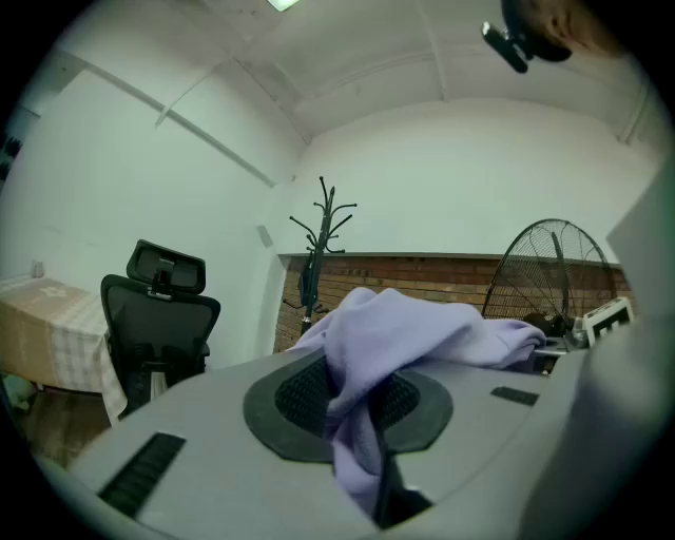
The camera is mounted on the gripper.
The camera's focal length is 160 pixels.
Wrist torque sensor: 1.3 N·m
**Question:** What's the additional depth of point (218, 350) compared with the cloth at pixel (406, 339)? A rough figure will do. Answer in a sentence.
**Answer:** The offset in depth of point (218, 350) relative to the cloth at pixel (406, 339) is 981 millimetres.

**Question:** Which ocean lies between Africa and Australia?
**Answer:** The Indian Ocean lies between Africa and Australia.

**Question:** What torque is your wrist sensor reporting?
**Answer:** 1.3 N·m

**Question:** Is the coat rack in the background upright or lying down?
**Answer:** Upright

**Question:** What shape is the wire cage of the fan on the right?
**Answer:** The fan's wire cage is round.

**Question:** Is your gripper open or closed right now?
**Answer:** Closed

